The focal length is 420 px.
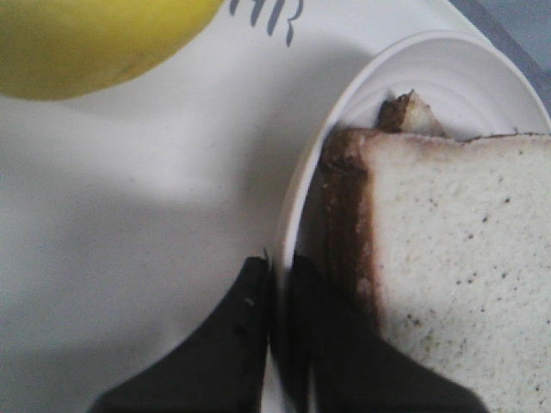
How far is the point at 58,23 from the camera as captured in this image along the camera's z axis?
0.087 m

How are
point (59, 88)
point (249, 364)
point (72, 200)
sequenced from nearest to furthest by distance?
point (249, 364)
point (59, 88)
point (72, 200)

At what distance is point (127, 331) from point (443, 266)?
0.100 meters

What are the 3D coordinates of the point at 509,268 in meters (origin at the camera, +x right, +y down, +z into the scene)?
(0.076, 0.026, 0.139)

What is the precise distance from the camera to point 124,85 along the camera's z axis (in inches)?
5.50

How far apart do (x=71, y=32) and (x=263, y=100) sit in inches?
3.88

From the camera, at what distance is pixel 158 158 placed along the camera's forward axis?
14.6 centimetres

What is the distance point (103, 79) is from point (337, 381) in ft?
0.292

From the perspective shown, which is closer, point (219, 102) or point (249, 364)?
point (249, 364)

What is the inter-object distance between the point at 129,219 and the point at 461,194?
105mm

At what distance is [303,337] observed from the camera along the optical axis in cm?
8.9

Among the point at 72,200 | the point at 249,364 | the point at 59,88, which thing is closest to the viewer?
the point at 249,364

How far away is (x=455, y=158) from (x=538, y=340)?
7.3 cm

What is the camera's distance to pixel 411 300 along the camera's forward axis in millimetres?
121

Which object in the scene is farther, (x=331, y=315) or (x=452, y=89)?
(x=452, y=89)

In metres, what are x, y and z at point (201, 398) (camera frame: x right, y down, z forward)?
(-0.010, 0.028, 0.057)

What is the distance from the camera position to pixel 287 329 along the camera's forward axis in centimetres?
10.8

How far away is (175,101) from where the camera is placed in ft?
0.499

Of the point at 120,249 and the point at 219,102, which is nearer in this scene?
the point at 120,249

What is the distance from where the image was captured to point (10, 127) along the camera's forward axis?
0.117 meters

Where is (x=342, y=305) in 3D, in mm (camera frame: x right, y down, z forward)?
(14, 26, 93)

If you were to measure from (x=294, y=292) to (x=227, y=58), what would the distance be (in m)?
0.105

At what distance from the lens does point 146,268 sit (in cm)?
14.0
